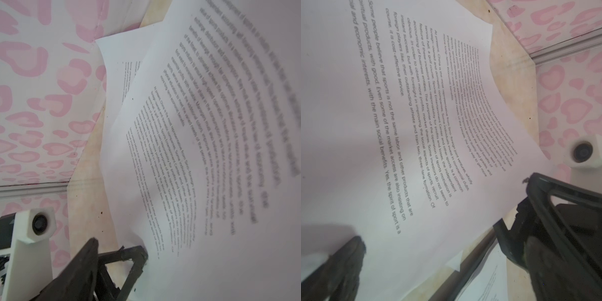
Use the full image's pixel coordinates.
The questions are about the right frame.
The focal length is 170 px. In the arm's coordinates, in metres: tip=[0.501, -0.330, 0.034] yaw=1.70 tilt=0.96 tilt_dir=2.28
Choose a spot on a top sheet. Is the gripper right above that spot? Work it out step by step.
Top sheet: pixel (338, 130)
Where the gripper would land: (402, 229)
Gap right in the picture ~ -0.039 m
Gap up in the picture ~ 0.060 m
Picture right, in the arm's axes = (cos(yaw), sin(yaw)) = (cos(1.70), sin(1.70)) = (-0.129, 0.992)
Picture up, in the arm's axes = (-sin(yaw), cos(yaw)) = (-0.992, -0.129)
Move = gap right * picture right + gap up * picture up = -0.039 * (-0.129, 0.992) + 0.060 * (-0.992, -0.129) = (-0.054, -0.046) m
Target = tip + move = (0.501, -0.330) + (-0.054, -0.046) = (0.447, -0.376) m
Length of the move = sqrt((-0.054)**2 + (-0.046)**2) = 0.071 m
Lined up (within 0.02 m)? 0.071 >= 0.02, so no
